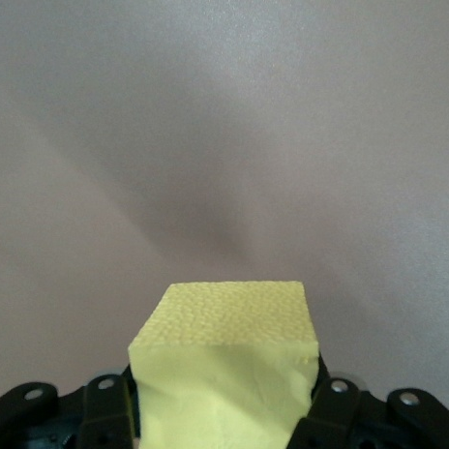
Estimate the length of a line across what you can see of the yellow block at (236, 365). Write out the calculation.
Physical size ≈ 5.9 cm
Endpoints: (131, 365), (317, 365)
Size in the image = 317 - 131 = 186 px
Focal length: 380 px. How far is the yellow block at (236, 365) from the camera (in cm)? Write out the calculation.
Distance from the camera = focal length × physical size / size in the image = 380 × 5.9 / 186 = 12.1 cm
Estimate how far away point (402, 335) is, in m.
0.273
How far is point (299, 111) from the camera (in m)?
0.245
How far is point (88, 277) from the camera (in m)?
0.298
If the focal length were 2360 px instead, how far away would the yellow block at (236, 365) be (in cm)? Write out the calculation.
Distance from the camera = focal length × physical size / size in the image = 2360 × 5.9 / 186 = 74.9 cm
